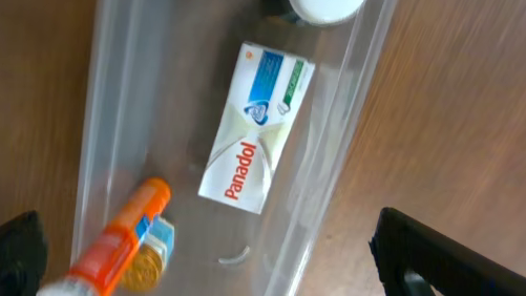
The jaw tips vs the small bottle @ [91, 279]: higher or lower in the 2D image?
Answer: The jaw tips are higher in the 2D image.
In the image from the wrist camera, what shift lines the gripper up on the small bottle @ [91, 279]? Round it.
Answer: Move 0.06 meters to the left and 0.09 meters down to align with the small bottle @ [91, 279].
